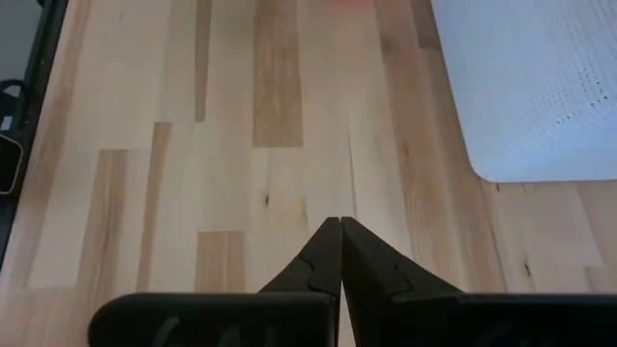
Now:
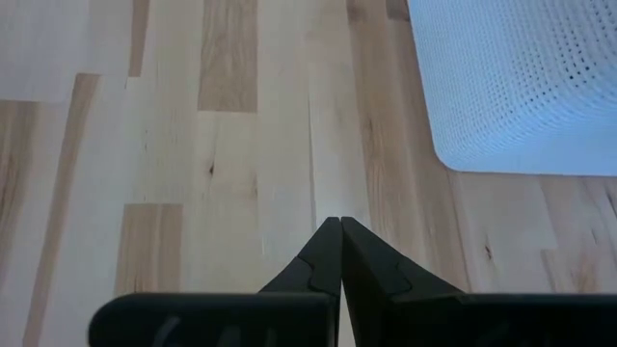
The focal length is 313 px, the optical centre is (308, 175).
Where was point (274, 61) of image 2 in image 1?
[316, 97]
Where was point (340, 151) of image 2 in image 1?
[379, 177]
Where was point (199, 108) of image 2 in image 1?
[253, 145]
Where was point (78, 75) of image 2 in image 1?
[155, 124]
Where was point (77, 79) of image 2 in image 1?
[155, 127]
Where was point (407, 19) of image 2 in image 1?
[438, 48]
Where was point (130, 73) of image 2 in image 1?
[196, 119]
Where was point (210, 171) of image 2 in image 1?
[266, 201]
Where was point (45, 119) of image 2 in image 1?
[133, 163]
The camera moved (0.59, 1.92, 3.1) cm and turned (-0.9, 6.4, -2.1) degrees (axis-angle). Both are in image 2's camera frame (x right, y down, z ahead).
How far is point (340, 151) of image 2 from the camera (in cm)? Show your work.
Match in image 1: (379, 177)
Lens distortion: small
Corrected for the turn = (379, 177) rotated by (0.9, -6.4, 2.1) degrees = (343, 174)
Shift in y = 174 − 151 = 23 px
Pixels from centre = 174 − 175 = -1 px
Depth = (focal length × move down − pixels from centre × move ahead) / shift = (313 × 1.92 − (-1) × 3.1) / 23 = (600.96 − (-3.1)) / 23 = 604.06 / 23 = 26.3 cm
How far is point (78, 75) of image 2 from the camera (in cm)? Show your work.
Match in image 1: (155, 124)
Lens distortion: small
Corrected for the turn = (155, 124) rotated by (0.9, -6.4, 2.1) degrees = (111, 109)
Shift in y = 109 − 75 = 34 px
Pixels from centre = 109 − 175 = -66 px
Depth = (focal length × move down − pixels from centre × move ahead) / shift = (313 × 1.92 − (-66) × 3.1) / 34 = (600.96 − (-204.6)) / 34 = 805.56 / 34 = 23.7 cm
